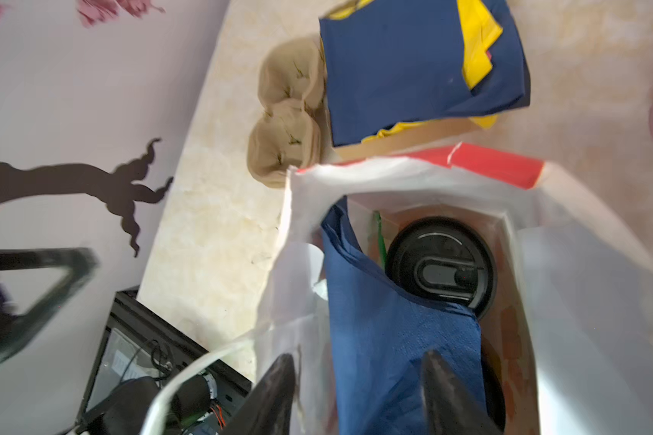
If the camera pans left, does the black sip lid leave the frame later or earlier than whatever is at the centre right now? Answer: Earlier.
Pushing the black sip lid from its right side in the image, would it travel toward the middle or the edge of the photo? Answer: The middle.
